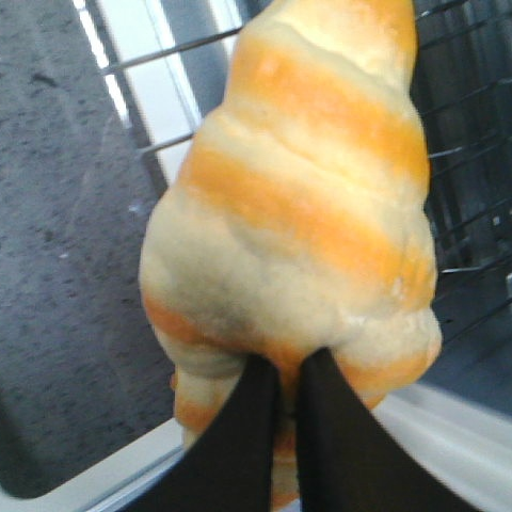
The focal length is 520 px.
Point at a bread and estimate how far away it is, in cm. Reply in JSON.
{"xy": [302, 192], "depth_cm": 10.4}
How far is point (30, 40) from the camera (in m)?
0.207
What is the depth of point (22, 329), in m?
0.201
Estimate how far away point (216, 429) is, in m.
0.081
